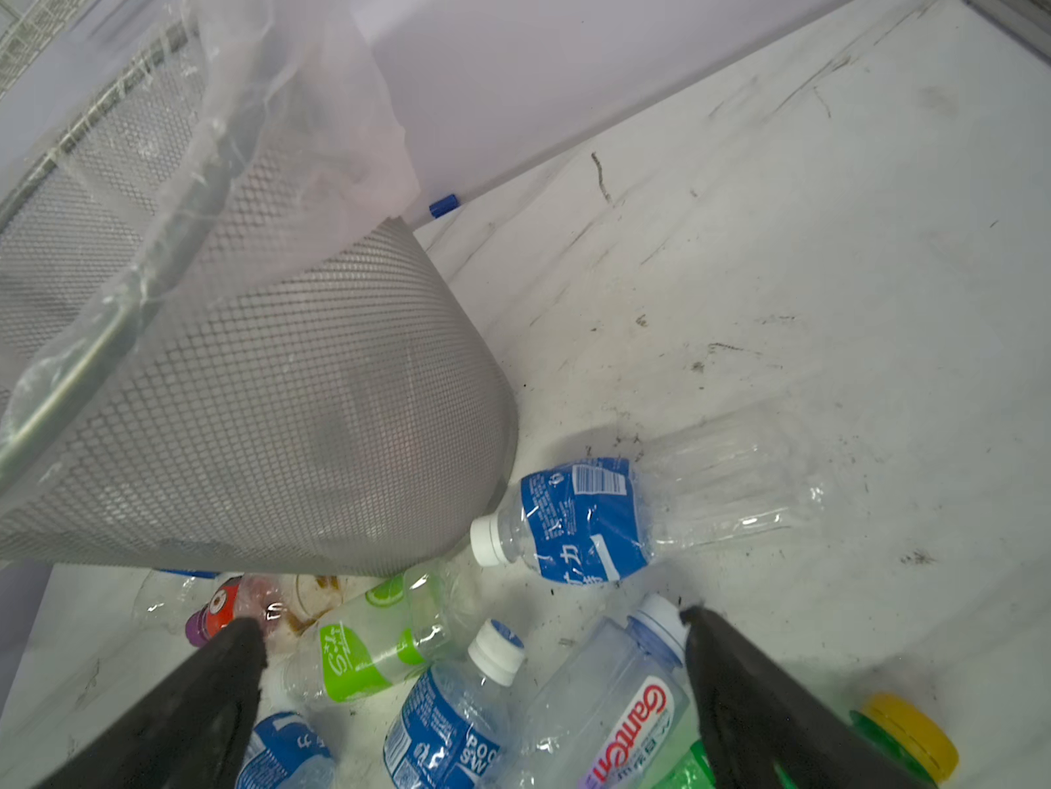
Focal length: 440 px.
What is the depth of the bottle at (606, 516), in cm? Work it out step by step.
True span ≈ 21.6 cm
Endpoints: (475, 557), (813, 453)
Span in the image = √((813 − 475)² + (557 − 453)²) = 354 px
Distance = focal length × true span ÷ span in the image = 440 × 21.6 ÷ 354 = 26.8 cm
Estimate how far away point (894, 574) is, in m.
0.229
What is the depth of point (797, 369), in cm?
28.8
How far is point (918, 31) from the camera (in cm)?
34.1
